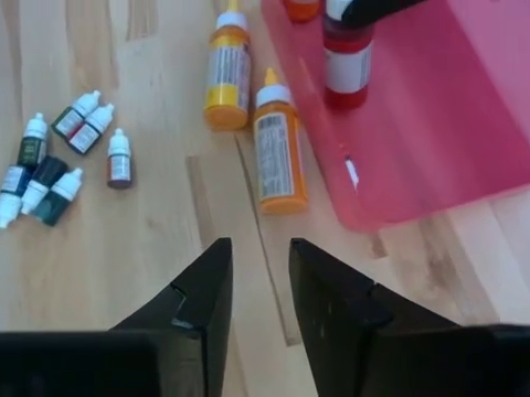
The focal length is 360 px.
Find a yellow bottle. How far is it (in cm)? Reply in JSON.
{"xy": [283, 185], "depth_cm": 24.4}
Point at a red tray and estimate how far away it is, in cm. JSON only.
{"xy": [467, 128], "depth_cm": 29.0}
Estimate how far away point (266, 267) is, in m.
0.26
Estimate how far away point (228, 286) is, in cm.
8.6
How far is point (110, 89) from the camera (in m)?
0.31
